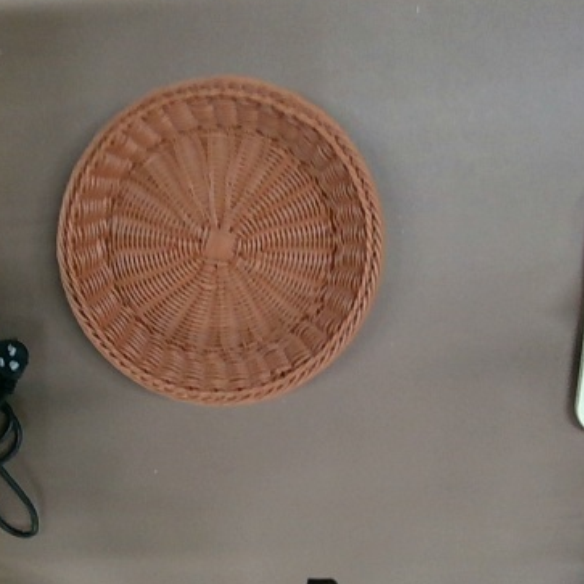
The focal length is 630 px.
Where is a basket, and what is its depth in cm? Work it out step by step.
Position in the image: (219, 232)
Edge pixels: (220, 78), (220, 404)
Size in pixels = 404 − 78 = 326 px
Physical size ≈ 29.0 cm
Distance from the camera = focal length × physical size ÷ size in pixels = 630 × 29.0 ÷ 326 = 56.0 cm
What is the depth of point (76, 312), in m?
0.576
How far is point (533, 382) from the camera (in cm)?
64.4
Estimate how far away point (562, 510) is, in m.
0.682
